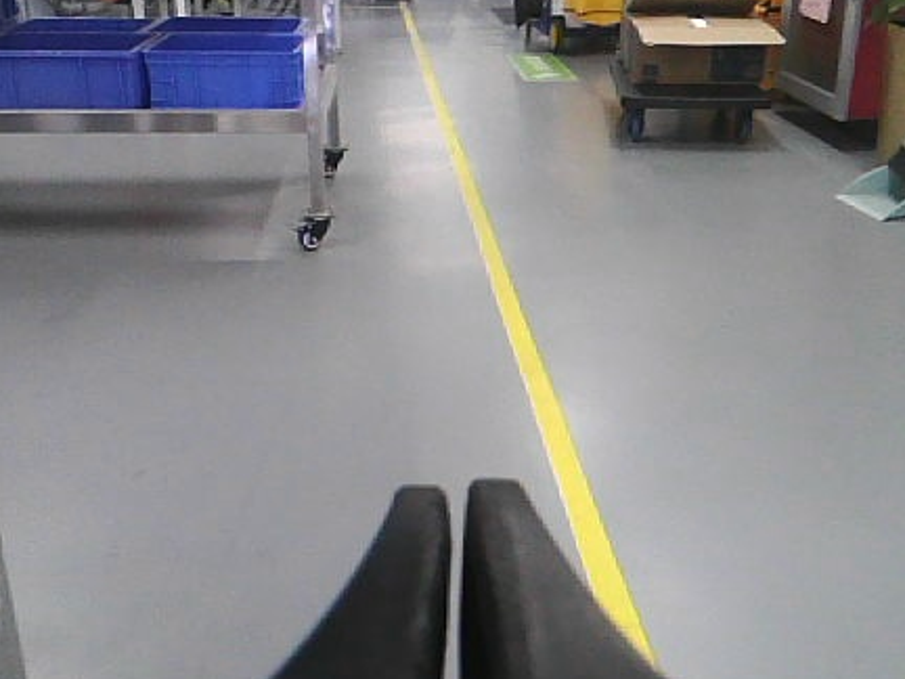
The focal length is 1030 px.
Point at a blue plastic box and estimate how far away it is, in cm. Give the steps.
Location: (200, 68)
Endpoints: (147, 71), (302, 71)
Span in the image = 302 − 147 = 155 px
Real span ≈ 42.6 cm
Depth = focal length × real span ÷ span in the image = 1030 × 42.6 ÷ 155 = 283.1 cm
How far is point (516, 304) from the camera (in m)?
2.60
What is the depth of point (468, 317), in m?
2.53
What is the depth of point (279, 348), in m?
2.26
